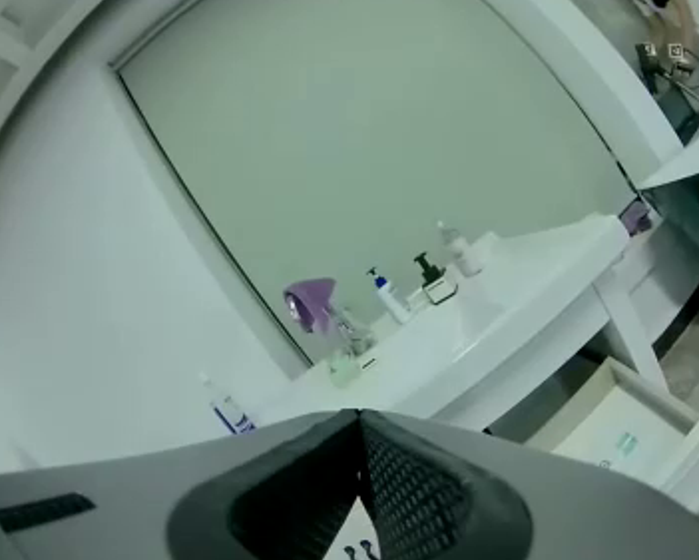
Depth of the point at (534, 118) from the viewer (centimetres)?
~99 centimetres
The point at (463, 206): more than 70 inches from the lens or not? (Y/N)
N
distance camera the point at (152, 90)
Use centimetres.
~111 centimetres
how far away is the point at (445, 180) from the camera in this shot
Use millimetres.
~1031 millimetres
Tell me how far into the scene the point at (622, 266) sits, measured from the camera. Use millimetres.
~817 millimetres
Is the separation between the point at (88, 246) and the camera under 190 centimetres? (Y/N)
Y
